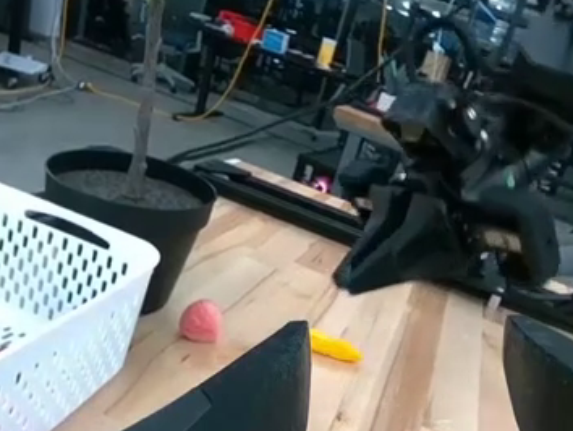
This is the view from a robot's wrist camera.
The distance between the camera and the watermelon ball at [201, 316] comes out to 16 in.
